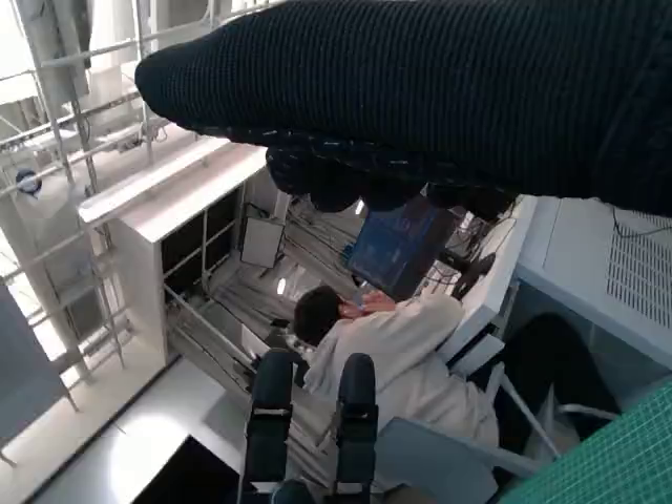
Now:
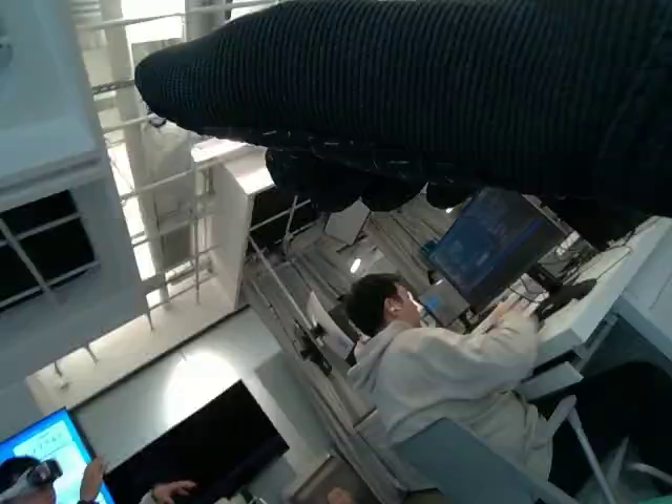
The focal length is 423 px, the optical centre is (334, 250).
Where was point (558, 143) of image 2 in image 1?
on the gripper
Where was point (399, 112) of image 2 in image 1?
on the gripper
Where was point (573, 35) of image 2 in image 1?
on the gripper
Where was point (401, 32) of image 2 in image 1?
on the gripper
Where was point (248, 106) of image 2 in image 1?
on the gripper
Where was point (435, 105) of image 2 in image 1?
on the gripper
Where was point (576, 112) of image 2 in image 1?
on the gripper
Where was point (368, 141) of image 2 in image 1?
on the gripper
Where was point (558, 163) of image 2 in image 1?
on the gripper
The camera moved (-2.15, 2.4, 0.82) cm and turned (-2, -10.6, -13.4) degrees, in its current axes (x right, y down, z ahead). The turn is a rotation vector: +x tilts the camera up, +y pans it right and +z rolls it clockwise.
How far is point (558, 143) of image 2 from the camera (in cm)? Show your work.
Same point in image 1: it moves with the camera, so can't triangulate
Estimated depth ≈ 5.7 cm
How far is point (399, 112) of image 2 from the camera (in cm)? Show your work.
Same point in image 1: it moves with the camera, so can't triangulate
Estimated depth ≈ 6.6 cm
